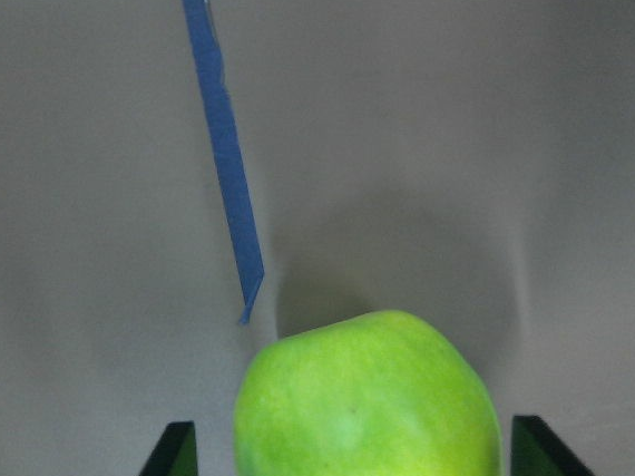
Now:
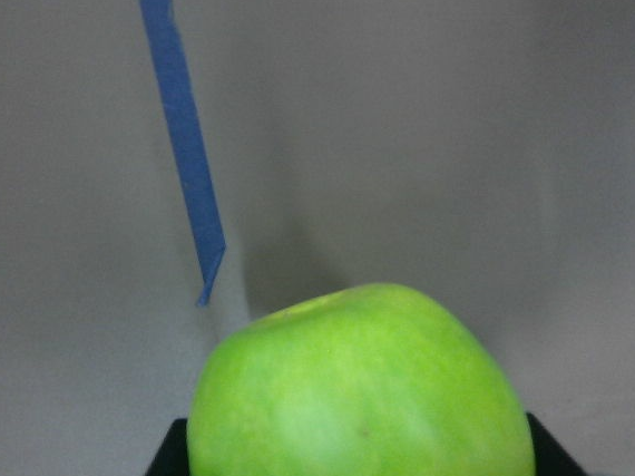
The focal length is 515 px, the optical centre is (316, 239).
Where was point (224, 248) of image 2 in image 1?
[263, 274]
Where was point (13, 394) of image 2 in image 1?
[74, 402]
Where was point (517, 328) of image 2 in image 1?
[521, 345]
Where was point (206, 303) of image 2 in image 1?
[246, 322]
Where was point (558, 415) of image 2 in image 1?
[560, 424]
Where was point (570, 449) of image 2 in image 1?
[572, 456]
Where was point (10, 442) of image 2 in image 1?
[69, 446]
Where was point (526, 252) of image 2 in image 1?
[528, 278]
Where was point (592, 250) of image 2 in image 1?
[586, 276]
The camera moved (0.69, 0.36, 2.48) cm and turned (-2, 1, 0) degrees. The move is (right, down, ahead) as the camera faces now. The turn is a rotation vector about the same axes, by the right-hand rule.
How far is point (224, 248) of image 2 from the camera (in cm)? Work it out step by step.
Same point in image 1: (263, 274)
Lens distortion: small
Without the rotation = (263, 274) rotated by (2, -1, 0) degrees = (254, 256)
Shift in x = 254 - 224 = 30 px
Pixels from centre = 254 - 316 = -62 px
Depth = (focal length * move right - pixels from centre * move ahead) / shift = (515 * 0.69 - (-62) * 2.48) / 30 = (355.35 - (-153.76)) / 30 = 509.11 / 30 = 17.0 cm
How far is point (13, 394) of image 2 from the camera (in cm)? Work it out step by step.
Same point in image 1: (74, 402)
Lens distortion: small
Without the rotation = (74, 402) rotated by (2, -1, 0) degrees = (66, 384)
Shift in x = 66 - 13 = 53 px
Pixels from centre = 66 - 316 = -250 px
Depth = (focal length * move right - pixels from centre * move ahead) / shift = (515 * 0.69 - (-250) * 2.48) / 53 = (355.35 - (-620)) / 53 = 975.35 / 53 = 18.4 cm
